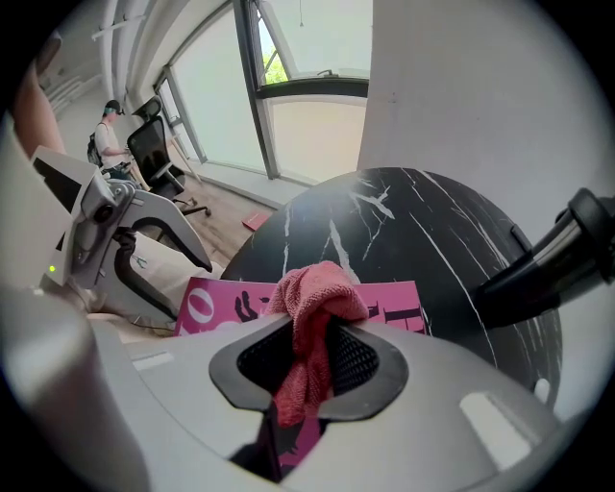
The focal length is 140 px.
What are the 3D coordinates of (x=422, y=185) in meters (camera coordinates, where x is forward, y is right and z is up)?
(0.268, 0.257, 0.131)

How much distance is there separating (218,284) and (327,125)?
1.133m

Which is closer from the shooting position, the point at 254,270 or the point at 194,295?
the point at 194,295

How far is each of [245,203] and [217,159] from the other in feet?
4.233

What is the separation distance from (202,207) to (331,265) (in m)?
1.739

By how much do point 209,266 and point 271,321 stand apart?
0.107m

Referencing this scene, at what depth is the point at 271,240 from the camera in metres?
0.201

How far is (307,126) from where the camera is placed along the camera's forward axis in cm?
91.2

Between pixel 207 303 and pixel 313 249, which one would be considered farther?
pixel 313 249

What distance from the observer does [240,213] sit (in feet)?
4.503

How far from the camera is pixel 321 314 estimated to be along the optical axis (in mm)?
89

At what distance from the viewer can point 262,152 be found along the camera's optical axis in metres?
1.232

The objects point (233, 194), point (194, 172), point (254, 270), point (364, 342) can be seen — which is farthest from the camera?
point (194, 172)

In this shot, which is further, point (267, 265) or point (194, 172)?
point (194, 172)

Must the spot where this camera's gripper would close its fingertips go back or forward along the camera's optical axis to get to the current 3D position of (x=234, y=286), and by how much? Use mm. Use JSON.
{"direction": "forward", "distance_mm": 26}

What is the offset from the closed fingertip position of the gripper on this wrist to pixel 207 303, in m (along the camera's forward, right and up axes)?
(0.016, -0.095, -0.007)

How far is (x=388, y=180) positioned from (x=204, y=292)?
0.372 m

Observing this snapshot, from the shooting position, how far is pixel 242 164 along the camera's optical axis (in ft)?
5.545

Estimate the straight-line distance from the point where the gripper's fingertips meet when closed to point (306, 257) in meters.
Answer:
0.084

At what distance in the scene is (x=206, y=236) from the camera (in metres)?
1.236

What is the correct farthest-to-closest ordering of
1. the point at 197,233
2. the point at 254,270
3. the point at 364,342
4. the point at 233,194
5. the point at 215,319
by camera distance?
the point at 233,194 → the point at 197,233 → the point at 254,270 → the point at 215,319 → the point at 364,342

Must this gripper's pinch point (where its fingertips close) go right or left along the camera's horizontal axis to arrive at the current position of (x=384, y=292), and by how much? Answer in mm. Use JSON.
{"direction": "right", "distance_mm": 77}

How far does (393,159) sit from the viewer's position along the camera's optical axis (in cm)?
51.9

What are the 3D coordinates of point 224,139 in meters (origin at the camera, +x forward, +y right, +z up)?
(1.480, -1.082, 1.333)

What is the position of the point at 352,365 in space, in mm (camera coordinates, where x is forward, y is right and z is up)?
(68, 25, -71)

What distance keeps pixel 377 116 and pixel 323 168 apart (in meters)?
0.757

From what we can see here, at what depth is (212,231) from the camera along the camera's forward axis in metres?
1.270
